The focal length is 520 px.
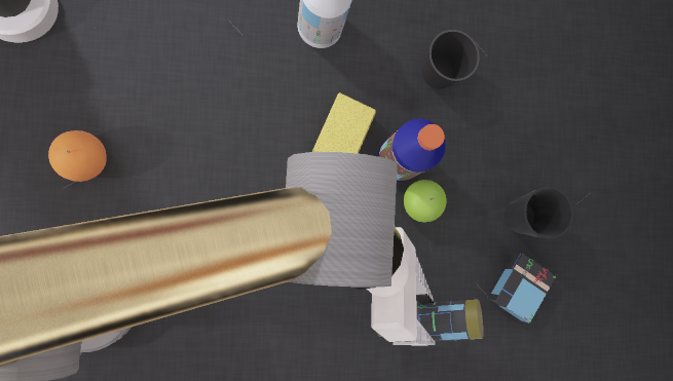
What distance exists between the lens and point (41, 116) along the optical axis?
0.74m

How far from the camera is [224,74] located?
30.73 inches

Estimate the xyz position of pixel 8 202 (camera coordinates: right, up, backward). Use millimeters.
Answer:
(-444, -18, -726)

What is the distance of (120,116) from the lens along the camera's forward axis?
29.77 inches

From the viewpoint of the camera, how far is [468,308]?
2.118ft

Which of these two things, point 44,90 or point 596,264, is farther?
point 596,264

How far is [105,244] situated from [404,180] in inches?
20.75

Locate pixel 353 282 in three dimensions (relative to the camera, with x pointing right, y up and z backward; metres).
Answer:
(0.013, -0.069, -0.383)

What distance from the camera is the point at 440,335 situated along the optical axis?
2.146ft

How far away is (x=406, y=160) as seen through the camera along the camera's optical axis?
0.67 metres

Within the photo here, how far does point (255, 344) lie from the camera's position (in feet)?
2.44

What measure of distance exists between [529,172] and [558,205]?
0.09 meters

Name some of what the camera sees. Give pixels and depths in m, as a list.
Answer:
- cup [450,59]: 0.814 m
- sponge [345,126]: 0.755 m
- box [522,287]: 0.770 m
- bottle [414,148]: 0.652 m

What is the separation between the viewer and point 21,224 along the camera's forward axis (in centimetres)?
72.5

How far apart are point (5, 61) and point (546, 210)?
80.9 centimetres

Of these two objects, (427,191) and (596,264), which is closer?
(427,191)

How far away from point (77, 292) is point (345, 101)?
52.6cm
